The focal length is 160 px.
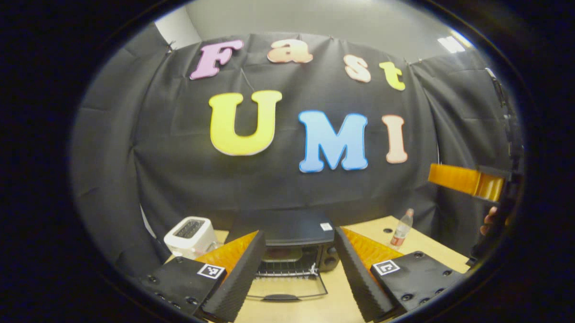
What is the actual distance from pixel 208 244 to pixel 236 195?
0.957 ft

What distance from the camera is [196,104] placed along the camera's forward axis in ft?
2.03

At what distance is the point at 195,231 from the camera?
425mm

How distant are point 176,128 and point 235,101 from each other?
13.56 inches

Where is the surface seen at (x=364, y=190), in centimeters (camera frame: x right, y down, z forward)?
(40.0, 17.3, 71.4)

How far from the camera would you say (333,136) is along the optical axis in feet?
2.25

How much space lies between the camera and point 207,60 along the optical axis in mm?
607

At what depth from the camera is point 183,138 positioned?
0.62 meters

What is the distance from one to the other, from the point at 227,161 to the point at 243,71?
20.55 inches

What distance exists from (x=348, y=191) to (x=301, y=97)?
0.57 meters

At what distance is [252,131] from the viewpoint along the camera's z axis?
26.16 inches

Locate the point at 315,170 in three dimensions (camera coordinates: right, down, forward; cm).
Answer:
(13.0, 4.7, 69.1)

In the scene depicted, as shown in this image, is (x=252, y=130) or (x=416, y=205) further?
(x=416, y=205)

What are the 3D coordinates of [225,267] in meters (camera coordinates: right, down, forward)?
(-0.042, 0.078, 0.070)

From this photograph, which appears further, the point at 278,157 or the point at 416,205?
the point at 416,205

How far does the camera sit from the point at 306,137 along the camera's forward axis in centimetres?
67.8

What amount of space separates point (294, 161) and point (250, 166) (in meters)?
0.20

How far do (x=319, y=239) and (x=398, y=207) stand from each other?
0.73 meters

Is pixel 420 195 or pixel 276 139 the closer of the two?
pixel 276 139

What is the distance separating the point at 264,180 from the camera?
67.1 centimetres

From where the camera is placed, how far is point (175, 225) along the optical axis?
0.65m
